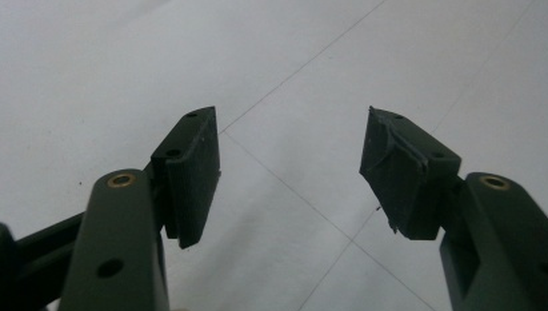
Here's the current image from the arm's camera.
greater camera distance (the surface at column 358, row 207, the surface at column 420, row 104)	The surface at column 420, row 104.
less depth (the surface at column 318, row 216 vs the surface at column 480, row 98)	The surface at column 318, row 216.
the surface at column 35, row 36 depth value	8.0 inches.
3D distance between the surface at column 420, row 104 and the surface at column 358, row 207	3.5 inches.
further back: the surface at column 334, row 246 or the surface at column 522, row 139	The surface at column 522, row 139.
true distance the surface at column 35, row 36 to the surface at column 334, row 246	9.6 inches.
